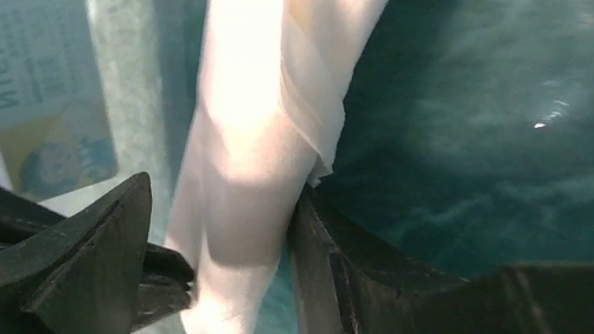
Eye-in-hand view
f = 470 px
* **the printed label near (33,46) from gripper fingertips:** 0.09 meters
